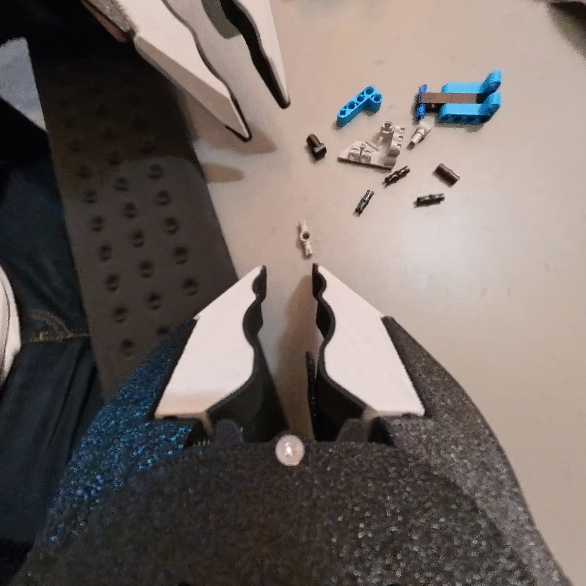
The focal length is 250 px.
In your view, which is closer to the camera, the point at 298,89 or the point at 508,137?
the point at 508,137

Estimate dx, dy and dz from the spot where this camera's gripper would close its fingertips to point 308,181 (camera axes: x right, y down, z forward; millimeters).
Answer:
(12, -64, 22)

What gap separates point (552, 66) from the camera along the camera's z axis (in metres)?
0.167

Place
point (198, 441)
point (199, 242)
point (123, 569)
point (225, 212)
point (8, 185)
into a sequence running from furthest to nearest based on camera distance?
point (8, 185), point (225, 212), point (199, 242), point (198, 441), point (123, 569)

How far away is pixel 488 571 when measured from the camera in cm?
3.7

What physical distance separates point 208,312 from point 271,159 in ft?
0.444

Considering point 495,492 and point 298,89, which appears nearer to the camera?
point 495,492

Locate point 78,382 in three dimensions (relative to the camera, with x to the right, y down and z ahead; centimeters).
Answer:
(-21.5, 9.0, 24.6)

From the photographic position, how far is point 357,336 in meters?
0.085

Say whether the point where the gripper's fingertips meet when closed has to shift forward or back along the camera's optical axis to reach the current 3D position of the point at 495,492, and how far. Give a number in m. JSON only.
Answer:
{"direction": "back", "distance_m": 0.104}

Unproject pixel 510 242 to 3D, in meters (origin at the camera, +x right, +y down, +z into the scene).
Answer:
(0.136, -0.031, 0.153)

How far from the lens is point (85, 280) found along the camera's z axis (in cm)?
15.8

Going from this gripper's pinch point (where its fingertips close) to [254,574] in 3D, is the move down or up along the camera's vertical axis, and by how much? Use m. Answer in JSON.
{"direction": "down", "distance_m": 0.058}

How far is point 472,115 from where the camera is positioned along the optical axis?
161mm

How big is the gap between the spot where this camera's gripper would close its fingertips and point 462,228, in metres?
0.113

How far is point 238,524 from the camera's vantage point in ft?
0.137

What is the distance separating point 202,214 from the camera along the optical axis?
16.4cm

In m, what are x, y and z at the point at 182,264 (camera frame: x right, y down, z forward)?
(-0.069, -0.018, 0.154)

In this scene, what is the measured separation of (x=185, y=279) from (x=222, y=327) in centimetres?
7.8

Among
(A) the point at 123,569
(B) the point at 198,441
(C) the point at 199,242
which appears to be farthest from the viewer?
(C) the point at 199,242

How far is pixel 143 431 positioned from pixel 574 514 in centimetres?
21.4

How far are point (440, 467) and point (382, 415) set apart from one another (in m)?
0.014

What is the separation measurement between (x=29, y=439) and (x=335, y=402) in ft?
1.002

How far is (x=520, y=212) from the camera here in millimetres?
155

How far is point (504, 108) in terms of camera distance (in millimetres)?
166

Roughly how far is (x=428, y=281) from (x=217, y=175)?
6.51 inches

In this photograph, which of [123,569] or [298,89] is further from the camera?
[298,89]
